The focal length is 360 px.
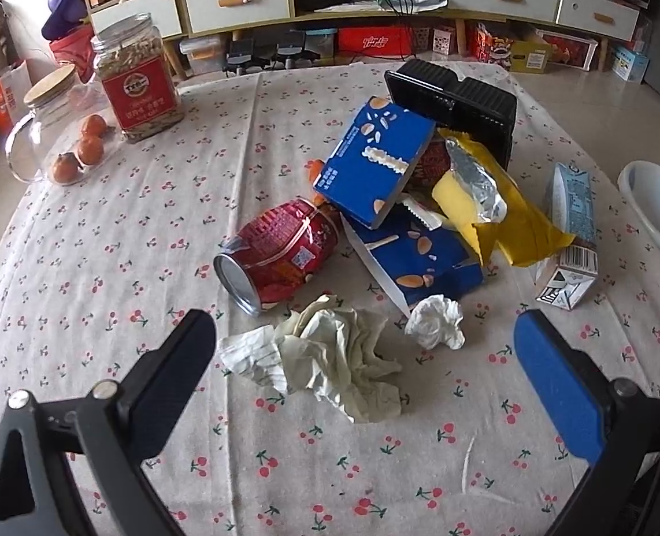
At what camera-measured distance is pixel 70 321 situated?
25.7 cm

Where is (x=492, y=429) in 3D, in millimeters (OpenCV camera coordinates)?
(100, 108, 195)

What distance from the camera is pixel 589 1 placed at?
31.82 inches

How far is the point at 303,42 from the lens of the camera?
1.01 meters

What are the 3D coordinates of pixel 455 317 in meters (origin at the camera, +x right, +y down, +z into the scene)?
(0.081, 0.035, 0.223)

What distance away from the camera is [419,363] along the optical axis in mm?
229

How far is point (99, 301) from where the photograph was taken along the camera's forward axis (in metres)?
0.27

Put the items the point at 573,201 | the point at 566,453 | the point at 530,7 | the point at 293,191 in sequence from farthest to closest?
the point at 530,7, the point at 293,191, the point at 573,201, the point at 566,453

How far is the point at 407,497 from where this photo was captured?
178mm

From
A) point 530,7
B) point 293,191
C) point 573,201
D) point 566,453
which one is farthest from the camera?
point 530,7

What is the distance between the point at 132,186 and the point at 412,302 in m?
0.32

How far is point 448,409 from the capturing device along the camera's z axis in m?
0.21

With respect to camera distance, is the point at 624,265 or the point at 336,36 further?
the point at 336,36

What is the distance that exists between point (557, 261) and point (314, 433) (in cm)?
19.4

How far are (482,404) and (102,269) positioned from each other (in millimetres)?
332

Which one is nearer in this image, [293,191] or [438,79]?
[438,79]

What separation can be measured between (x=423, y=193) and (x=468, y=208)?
51mm

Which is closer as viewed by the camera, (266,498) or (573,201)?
(266,498)

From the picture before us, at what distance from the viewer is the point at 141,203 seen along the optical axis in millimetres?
331

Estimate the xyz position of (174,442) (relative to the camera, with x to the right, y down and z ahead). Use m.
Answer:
(-0.105, 0.120, 0.203)

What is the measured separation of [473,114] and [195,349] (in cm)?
23.7

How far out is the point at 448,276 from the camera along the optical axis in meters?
0.24

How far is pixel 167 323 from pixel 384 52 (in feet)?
4.14
